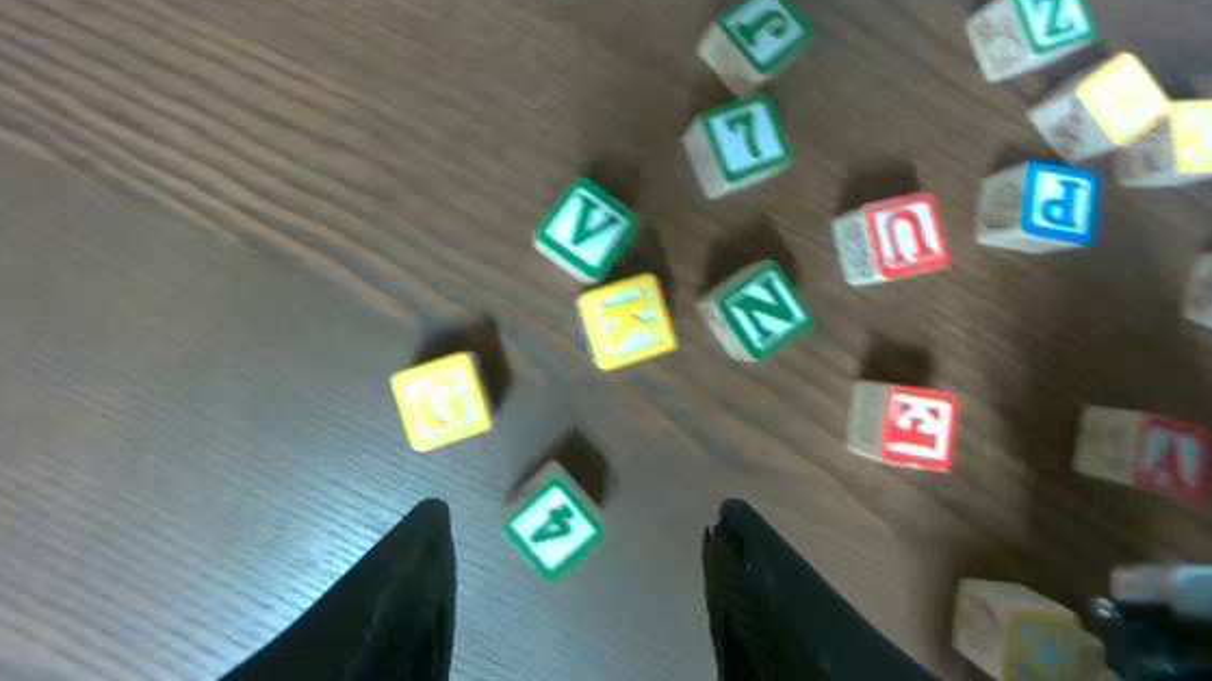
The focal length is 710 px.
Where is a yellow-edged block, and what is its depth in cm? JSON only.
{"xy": [443, 400], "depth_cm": 26.1}
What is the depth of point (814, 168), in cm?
30.7
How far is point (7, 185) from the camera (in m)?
0.287
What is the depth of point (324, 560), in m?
0.284
